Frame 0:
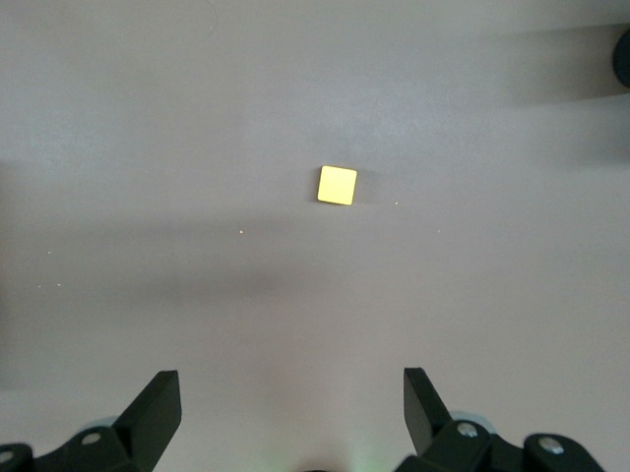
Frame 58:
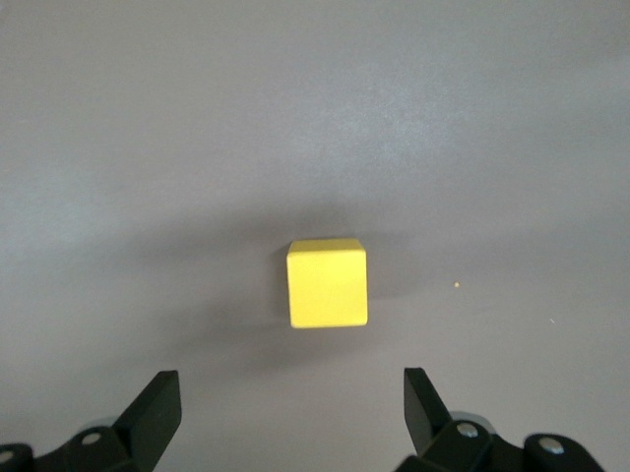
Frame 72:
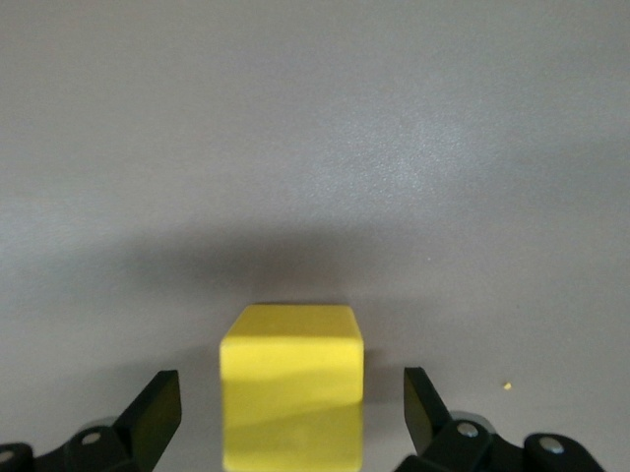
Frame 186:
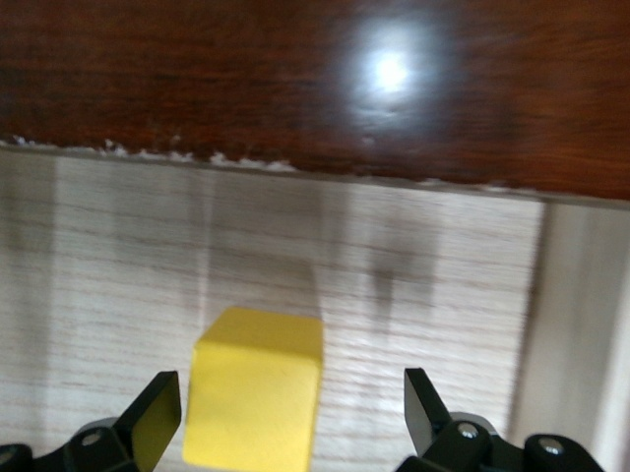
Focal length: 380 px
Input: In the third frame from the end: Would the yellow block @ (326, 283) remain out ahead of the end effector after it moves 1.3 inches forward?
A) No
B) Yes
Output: B
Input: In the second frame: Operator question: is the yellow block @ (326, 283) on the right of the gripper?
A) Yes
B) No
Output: A
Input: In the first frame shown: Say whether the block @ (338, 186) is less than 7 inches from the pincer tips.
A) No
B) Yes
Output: A
